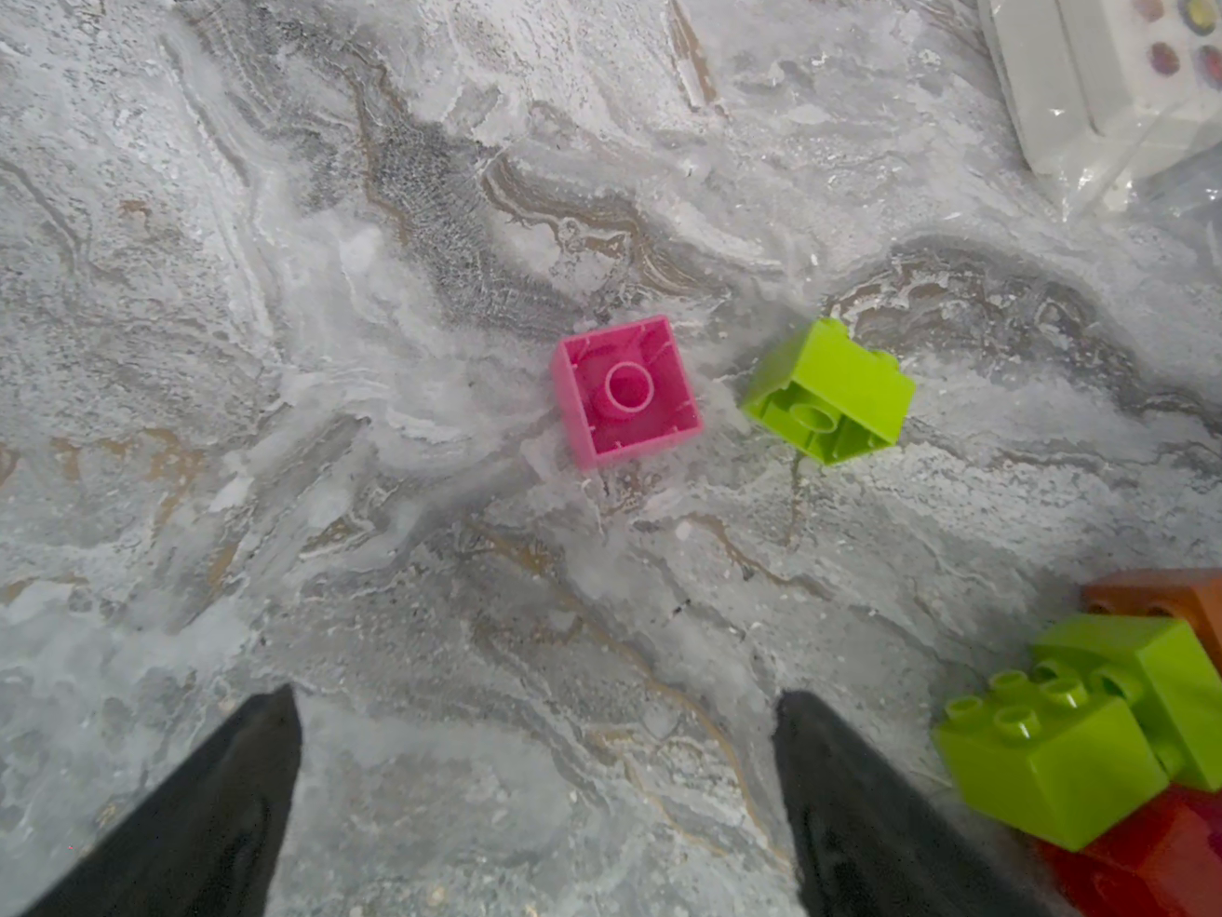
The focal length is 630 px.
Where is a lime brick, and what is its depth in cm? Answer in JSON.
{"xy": [829, 392], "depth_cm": 16.4}
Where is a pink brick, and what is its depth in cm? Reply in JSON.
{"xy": [626, 392], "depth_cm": 17.4}
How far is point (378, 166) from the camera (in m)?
0.200
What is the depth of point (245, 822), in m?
0.080
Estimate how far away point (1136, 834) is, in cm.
14.8
